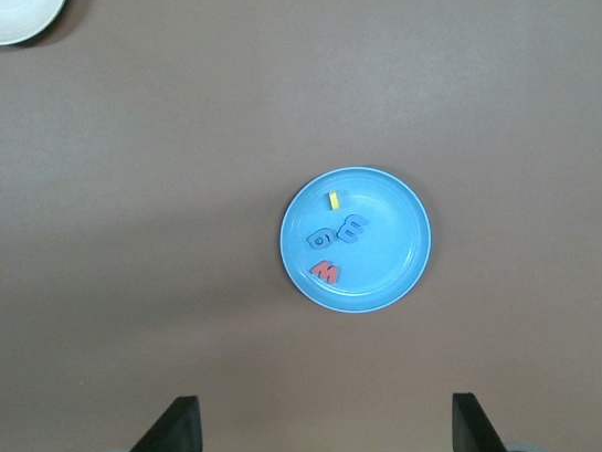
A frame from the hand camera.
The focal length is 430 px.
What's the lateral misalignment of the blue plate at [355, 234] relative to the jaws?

1.4 centimetres right

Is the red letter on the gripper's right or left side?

Left

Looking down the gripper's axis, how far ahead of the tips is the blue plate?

42.1 centimetres

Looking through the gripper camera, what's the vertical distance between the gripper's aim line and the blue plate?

2.5 centimetres up

